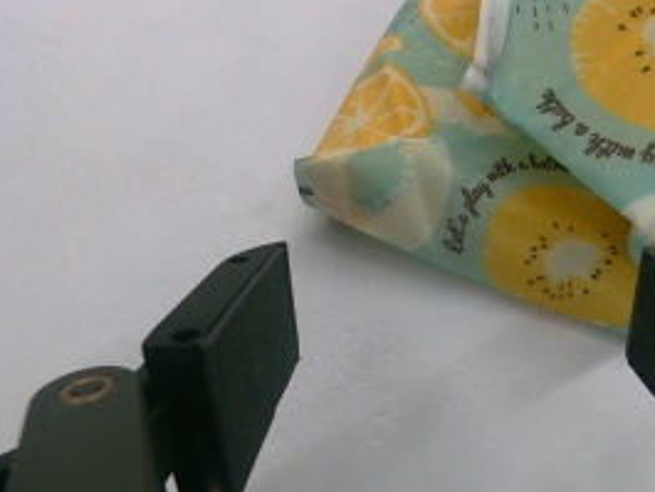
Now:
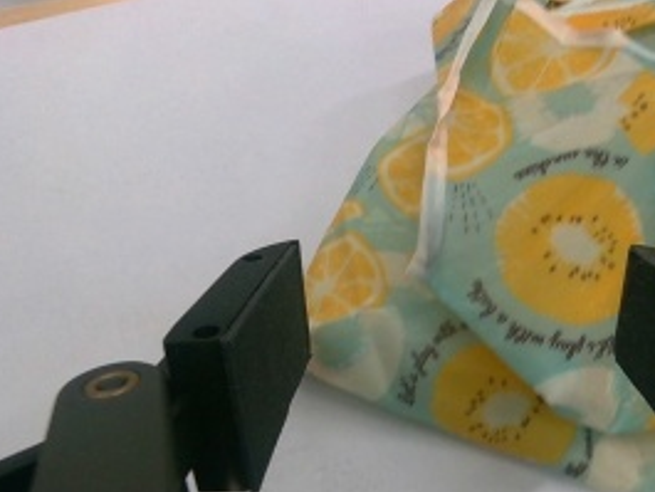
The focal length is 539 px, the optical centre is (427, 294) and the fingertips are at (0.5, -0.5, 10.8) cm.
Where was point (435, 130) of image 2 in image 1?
out of view
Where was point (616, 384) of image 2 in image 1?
out of view
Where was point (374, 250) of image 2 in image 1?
[416, 84]
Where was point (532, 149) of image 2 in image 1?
out of view
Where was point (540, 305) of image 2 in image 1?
[629, 112]
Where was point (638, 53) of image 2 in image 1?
out of view
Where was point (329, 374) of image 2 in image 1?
[363, 217]
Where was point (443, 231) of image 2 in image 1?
[508, 28]
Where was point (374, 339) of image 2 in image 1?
[417, 173]
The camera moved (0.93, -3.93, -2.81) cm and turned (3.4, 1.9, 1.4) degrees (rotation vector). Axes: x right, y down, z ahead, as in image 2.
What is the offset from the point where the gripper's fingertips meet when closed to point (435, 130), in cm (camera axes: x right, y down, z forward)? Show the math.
Same point in image 1: out of view, so can't triangulate
Estimated depth ≈ 17.7 cm
Right of the camera = (x - centre x) × depth / focal length = (435 - 427) × 17.7 / 539 = 0.3 cm
Down from the camera = (y - centre y) × depth / focal length = (130 - 294) × 17.7 / 539 = -5.4 cm
From the fingertips = (right, down, depth) - fingertips = (0.3, -5.4, 17.7) - (0.5, -0.5, 10.8) = (-0.2, -4.9, 6.9) cm
Would the fingertips close on that exact spot? no
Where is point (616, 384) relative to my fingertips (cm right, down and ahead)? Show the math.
Same point in image 1: out of view, so can't triangulate
Estimated depth ≈ 16.4 cm
Right of the camera = (x - centre x) × depth / focal length = (616 - 427) × 16.4 / 539 = 5.8 cm
Down from the camera = (y - centre y) × depth / focal length = (384 - 294) × 16.4 / 539 = 2.7 cm
From the fingertips = (right, down, depth) - fingertips = (5.8, 2.7, 16.4) - (0.5, -0.5, 10.8) = (5.3, 3.2, 5.6) cm
Would the fingertips close on that exact spot? no
